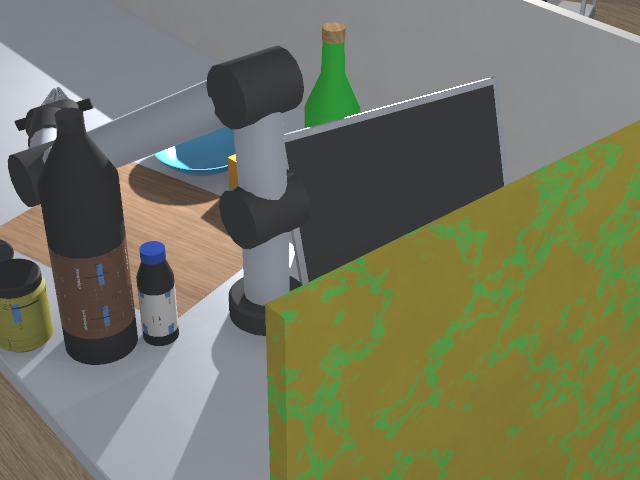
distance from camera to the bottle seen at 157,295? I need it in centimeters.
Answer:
around 120.0 cm
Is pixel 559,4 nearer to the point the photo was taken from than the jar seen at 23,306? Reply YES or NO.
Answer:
NO
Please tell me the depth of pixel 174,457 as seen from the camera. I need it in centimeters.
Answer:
around 109.0 cm
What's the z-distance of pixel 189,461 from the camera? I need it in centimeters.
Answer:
around 108.6 cm
